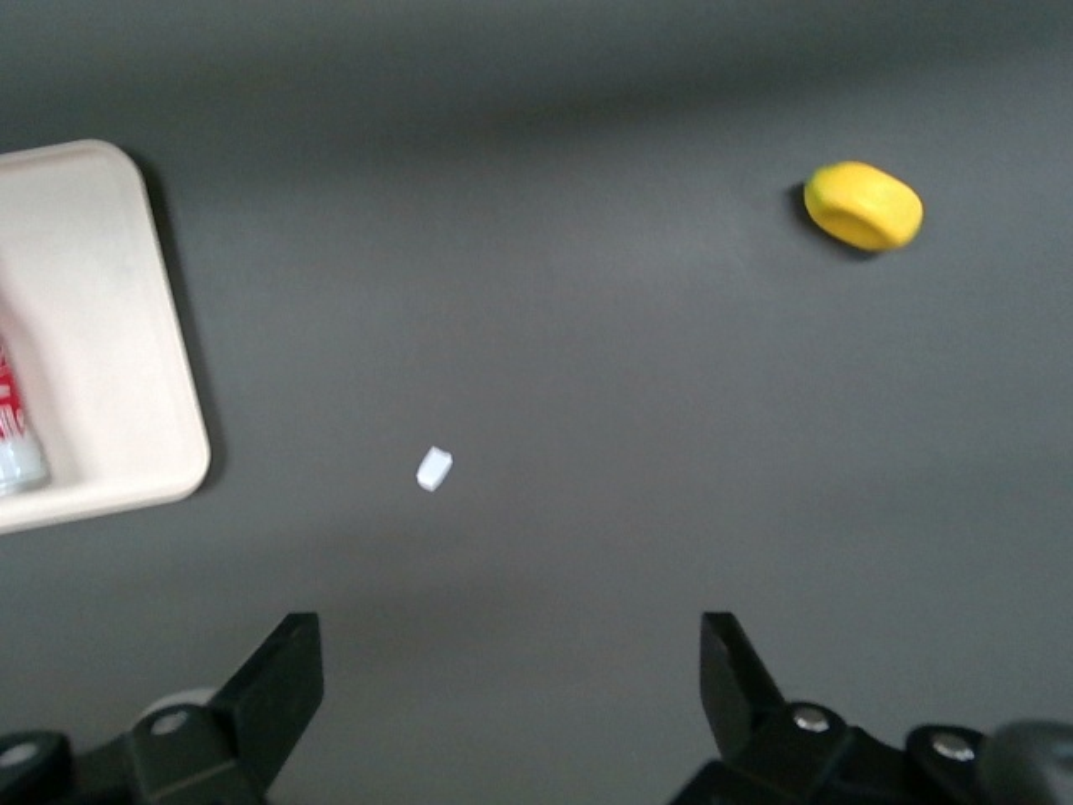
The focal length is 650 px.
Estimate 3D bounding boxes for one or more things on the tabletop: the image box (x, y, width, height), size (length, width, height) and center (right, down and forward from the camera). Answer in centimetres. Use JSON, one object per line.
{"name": "yellow toy lemon", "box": [805, 161, 119, 91], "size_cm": [8.1, 4.6, 5.2], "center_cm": [23.2, -14.1, 46.7]}

